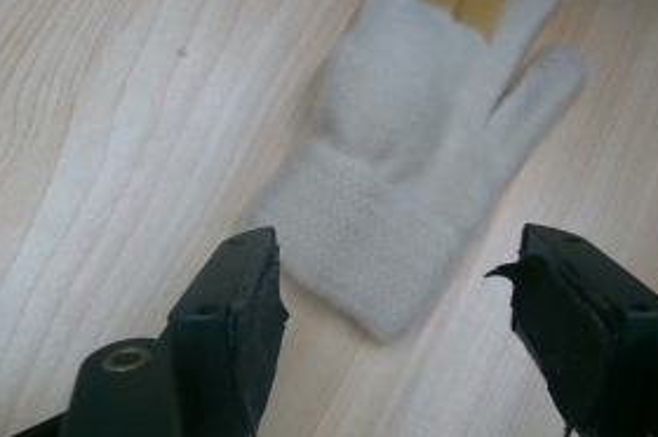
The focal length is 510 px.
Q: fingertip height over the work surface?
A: 9.0 cm.
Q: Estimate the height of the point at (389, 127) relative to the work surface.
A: 2.7 cm.
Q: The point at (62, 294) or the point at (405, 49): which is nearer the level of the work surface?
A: The point at (62, 294).
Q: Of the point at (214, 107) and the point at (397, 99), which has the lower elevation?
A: The point at (214, 107).
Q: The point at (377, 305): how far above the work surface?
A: 1.5 cm.
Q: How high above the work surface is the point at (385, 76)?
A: 3.2 cm.
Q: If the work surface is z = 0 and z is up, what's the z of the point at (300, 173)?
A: 2.1 cm.
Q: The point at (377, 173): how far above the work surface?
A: 2.2 cm.
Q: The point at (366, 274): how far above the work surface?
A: 1.6 cm.
